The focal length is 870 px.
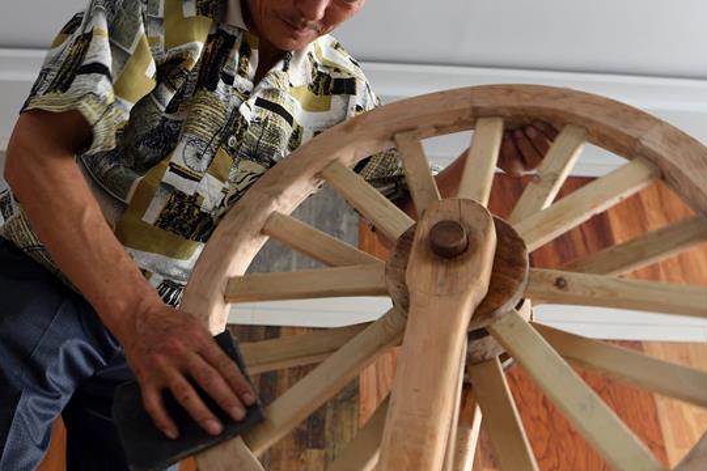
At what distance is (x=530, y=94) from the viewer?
114 cm

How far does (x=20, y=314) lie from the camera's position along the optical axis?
4.22 feet

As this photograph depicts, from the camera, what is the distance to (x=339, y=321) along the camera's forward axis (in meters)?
3.44

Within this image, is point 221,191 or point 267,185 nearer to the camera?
point 267,185

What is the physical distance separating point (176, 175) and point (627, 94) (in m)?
3.05

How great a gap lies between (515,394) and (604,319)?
60 cm

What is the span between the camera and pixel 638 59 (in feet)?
12.8

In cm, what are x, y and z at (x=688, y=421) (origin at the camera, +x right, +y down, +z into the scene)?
(125, 70, 328)

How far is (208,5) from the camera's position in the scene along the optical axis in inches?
53.3

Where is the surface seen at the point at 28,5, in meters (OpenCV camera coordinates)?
(-1.38, -0.98, 3.68)

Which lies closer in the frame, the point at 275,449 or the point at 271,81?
the point at 271,81

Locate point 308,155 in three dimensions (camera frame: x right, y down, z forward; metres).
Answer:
(-0.06, -0.11, 1.16)

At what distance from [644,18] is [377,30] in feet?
3.71

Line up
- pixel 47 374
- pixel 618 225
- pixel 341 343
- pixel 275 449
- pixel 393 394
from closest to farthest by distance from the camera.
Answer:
1. pixel 393 394
2. pixel 341 343
3. pixel 47 374
4. pixel 275 449
5. pixel 618 225

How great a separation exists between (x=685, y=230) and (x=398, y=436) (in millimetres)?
449

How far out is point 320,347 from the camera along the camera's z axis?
41.6 inches

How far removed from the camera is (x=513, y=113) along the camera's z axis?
1.14 metres

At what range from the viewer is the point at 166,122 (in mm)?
1354

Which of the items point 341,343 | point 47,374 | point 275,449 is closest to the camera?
point 341,343

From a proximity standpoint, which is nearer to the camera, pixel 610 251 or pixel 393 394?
pixel 393 394

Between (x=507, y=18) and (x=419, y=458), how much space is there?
3193 millimetres

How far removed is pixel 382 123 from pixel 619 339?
2607 millimetres

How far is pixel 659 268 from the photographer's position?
12.2 feet
